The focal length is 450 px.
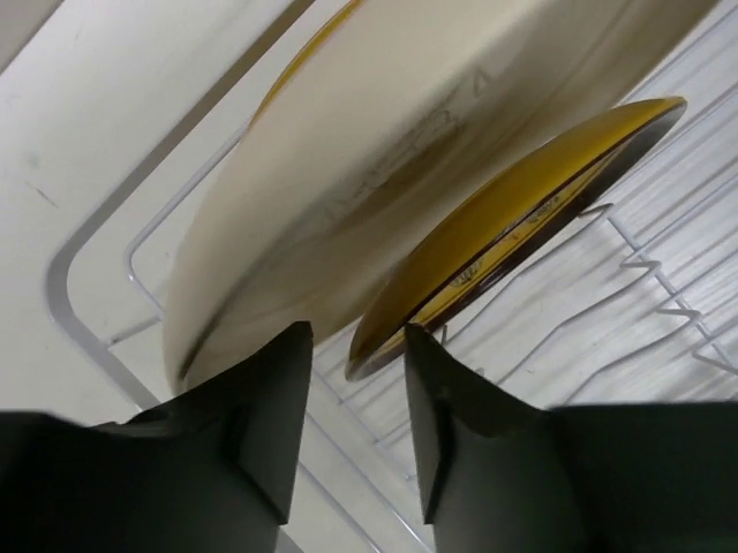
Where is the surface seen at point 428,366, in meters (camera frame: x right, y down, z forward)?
(0.013, 0.019, 0.101)

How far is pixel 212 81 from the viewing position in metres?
0.246

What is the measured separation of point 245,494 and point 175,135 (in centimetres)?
23.2

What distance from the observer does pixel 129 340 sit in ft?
0.923

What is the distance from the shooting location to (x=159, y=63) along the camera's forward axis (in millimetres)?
247

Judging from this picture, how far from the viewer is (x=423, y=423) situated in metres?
0.089

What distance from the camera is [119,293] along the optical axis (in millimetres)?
276

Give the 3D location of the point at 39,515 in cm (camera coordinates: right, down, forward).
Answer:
(-2.7, 1.9, 3.6)

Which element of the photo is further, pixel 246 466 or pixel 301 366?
pixel 301 366

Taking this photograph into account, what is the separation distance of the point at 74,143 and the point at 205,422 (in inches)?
10.41

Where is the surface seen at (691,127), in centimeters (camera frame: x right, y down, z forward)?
(16.1, -7.9, 22.5)

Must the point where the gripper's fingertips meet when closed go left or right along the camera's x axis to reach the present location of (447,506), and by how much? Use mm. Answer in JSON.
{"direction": "right", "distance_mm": 16}

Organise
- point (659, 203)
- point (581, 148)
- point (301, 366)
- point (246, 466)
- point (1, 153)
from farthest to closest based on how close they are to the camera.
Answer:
1. point (1, 153)
2. point (659, 203)
3. point (301, 366)
4. point (581, 148)
5. point (246, 466)

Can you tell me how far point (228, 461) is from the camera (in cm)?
6.9

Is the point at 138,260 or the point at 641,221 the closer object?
the point at 641,221

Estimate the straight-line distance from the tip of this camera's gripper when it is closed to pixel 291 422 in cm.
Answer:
4.1

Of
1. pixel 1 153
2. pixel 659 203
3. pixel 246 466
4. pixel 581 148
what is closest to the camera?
pixel 246 466

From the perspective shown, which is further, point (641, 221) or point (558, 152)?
point (641, 221)

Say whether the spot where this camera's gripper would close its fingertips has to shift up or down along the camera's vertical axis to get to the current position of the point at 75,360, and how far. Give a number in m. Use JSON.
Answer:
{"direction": "down", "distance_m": 0.033}

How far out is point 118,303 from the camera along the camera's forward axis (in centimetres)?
27.7

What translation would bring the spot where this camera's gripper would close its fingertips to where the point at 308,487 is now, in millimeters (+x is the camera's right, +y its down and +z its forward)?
(-35, 115, 137)

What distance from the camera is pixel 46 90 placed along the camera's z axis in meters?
0.257

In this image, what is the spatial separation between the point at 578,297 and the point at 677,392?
0.078 metres

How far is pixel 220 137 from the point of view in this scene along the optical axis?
0.824 ft

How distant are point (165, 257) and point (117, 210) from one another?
0.040 m

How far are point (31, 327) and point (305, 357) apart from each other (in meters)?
0.247

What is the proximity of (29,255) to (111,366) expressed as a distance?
0.280 feet
